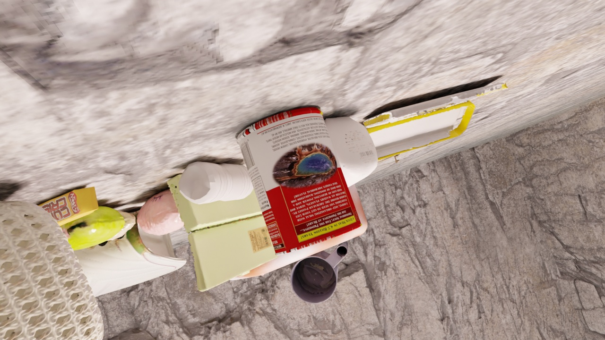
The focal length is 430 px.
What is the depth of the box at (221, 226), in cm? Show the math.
Endpoints: (179, 175), (212, 288)
Real size ~ 15.3 cm
Apparent size = sqrt((212 - 179)**2 + (288 - 175)**2) = 118 px
Distance = focal length * real size / apparent size = 430 * 15.3 / 118 = 55.8 cm
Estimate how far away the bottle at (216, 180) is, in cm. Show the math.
Endpoints: (178, 186), (250, 178)
Real size ~ 8.4 cm
Apparent size = sqrt((250 - 178)**2 + (186 - 178)**2) = 72 px
Distance = focal length * real size / apparent size = 430 * 8.4 / 72 = 50.2 cm
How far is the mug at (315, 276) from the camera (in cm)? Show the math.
Endpoints: (346, 242), (300, 298)
Real size ~ 13.6 cm
Apparent size = sqrt((346 - 300)**2 + (298 - 242)**2) = 72 px
Distance = focal length * real size / apparent size = 430 * 13.6 / 72 = 81.2 cm
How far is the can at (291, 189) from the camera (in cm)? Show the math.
Endpoints: (274, 114), (320, 242)
Real size ~ 12.9 cm
Apparent size = sqrt((320 - 274)**2 + (242 - 114)**2) = 136 px
Distance = focal length * real size / apparent size = 430 * 12.9 / 136 = 40.8 cm
